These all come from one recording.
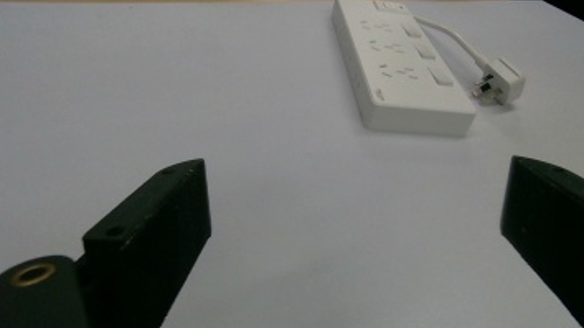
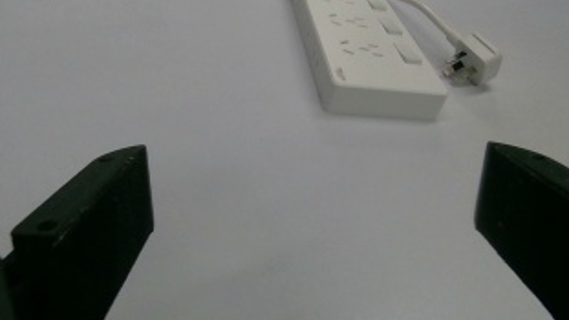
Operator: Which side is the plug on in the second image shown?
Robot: Right
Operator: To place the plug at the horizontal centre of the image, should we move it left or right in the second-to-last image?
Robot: Left
